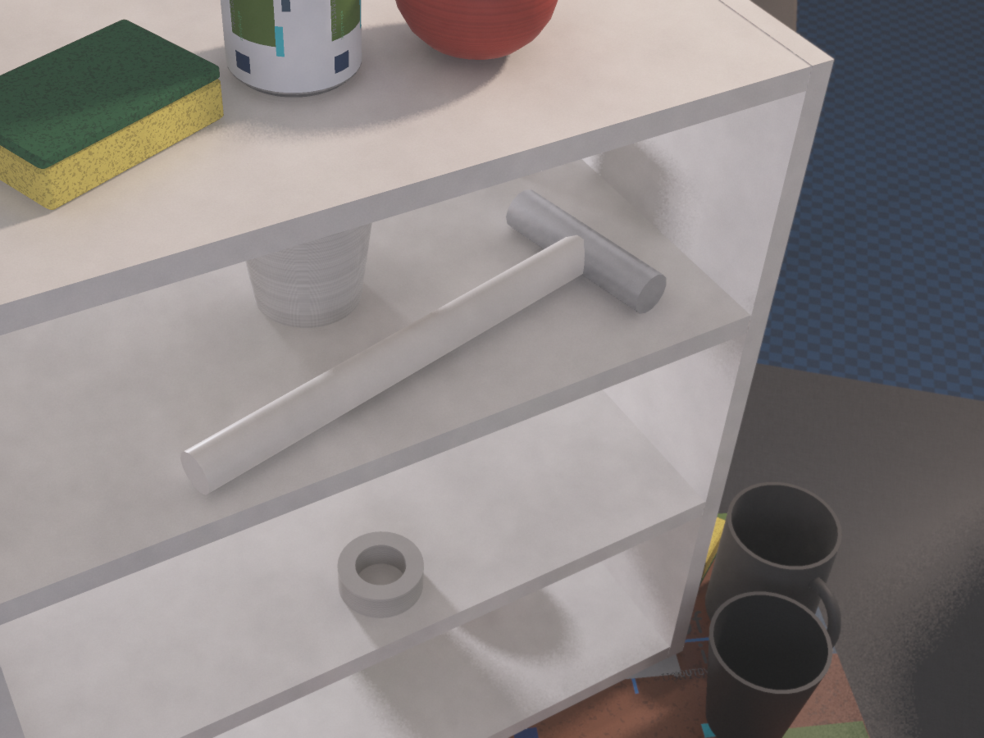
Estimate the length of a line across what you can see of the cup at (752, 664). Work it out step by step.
Actual size ≈ 8.4 cm
Opposite edges: (707, 663), (829, 668)
Apparent size = √((829 − 707)² + (668 − 663)²) = 122 px
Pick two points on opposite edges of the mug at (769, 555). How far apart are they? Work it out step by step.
Actual size ≈ 8.4 cm
Opposite edges: (719, 545), (830, 569)
Apparent size = √((830 − 719)² + (569 − 545)²) = 114 px
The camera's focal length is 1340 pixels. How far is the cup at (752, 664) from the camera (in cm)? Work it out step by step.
Distance from the camera = focal length × actual size / apparent size = 1340 × 8.4 / 122 = 92.3 cm
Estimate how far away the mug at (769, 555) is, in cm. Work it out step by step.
Distance from the camera = focal length × actual size / apparent size = 1340 × 8.4 / 114 = 98.7 cm
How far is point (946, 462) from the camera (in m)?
1.215
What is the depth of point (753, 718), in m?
0.942
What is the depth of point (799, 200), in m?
2.551
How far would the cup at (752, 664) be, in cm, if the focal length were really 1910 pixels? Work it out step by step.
Distance from the camera = focal length × actual size / apparent size = 1910 × 8.4 / 122 = 131.5 cm
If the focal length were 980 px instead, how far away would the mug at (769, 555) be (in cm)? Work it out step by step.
Distance from the camera = focal length × actual size / apparent size = 980 × 8.4 / 114 = 72.2 cm
